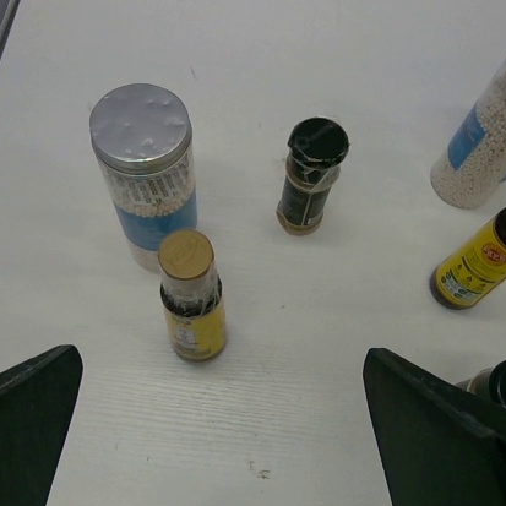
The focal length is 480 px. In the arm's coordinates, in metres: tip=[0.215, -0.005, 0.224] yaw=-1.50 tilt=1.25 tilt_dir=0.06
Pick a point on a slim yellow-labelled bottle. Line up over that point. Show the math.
Slim yellow-labelled bottle: at (192, 300)
Spot straight below the gripper: (220, 432)
Gap right in the picture ≈ -0.017 m
Gap up in the picture ≈ 0.058 m
Picture right, in the arm's axes = (cos(yaw), sin(yaw)) = (cos(-1.50), sin(-1.50)) = (0.071, -0.997)
Picture up, in the arm's axes = (-sin(yaw), cos(yaw)) = (0.997, 0.071)
Move = gap right · picture right + gap up · picture up = -0.017 · (0.071, -0.997) + 0.058 · (0.997, 0.071) = (0.057, 0.021) m
Goal = tip + move = (0.215, -0.005) + (0.057, 0.021) = (0.272, 0.016) m
Distance to move = √(0.057² + 0.021²) = 0.061 m
Lined up before the move (within 0.02 m)? 0.061 ≥ 0.02, so no
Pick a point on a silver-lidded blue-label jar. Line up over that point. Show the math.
Silver-lidded blue-label jar: at (143, 172)
Spot straight below the gripper: (220, 432)
Gap right in the picture ≈ -0.046 m
Gap up in the picture ≈ 0.128 m
Picture right, in the arm's axes = (cos(yaw), sin(yaw)) = (cos(-1.50), sin(-1.50)) = (0.071, -0.997)
Picture up, in the arm's axes = (-sin(yaw), cos(yaw)) = (0.997, 0.071)
Move = gap right · picture right + gap up · picture up = -0.046 · (0.071, -0.997) + 0.128 · (0.997, 0.071) = (0.124, 0.055) m
Goal = tip + move = (0.215, -0.005) + (0.124, 0.055) = (0.339, 0.050) m
Distance to move = √(0.124² + 0.055²) = 0.136 m
Lined up before the move (within 0.02 m)? 0.136 ≥ 0.02, so no
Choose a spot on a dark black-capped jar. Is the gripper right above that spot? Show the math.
Dark black-capped jar: at (309, 172)
Spot straight below the gripper: (220, 432)
Gap right in the picture ≈ 0.057 m
Gap up in the picture ≈ 0.163 m
Picture right, in the arm's axes = (cos(yaw), sin(yaw)) = (cos(-1.50), sin(-1.50)) = (0.071, -0.997)
Picture up, in the arm's axes = (-sin(yaw), cos(yaw)) = (0.997, 0.071)
Move = gap right · picture right + gap up · picture up = 0.057 · (0.071, -0.997) + 0.163 · (0.997, 0.071) = (0.167, -0.045) m
Goal = tip + move = (0.215, -0.005) + (0.167, -0.045) = (0.382, -0.050) m
Distance to move = √(0.167² + (-0.045)²) = 0.173 m
Lined up (within 0.02 m)? 0.173 ≥ 0.02, so no
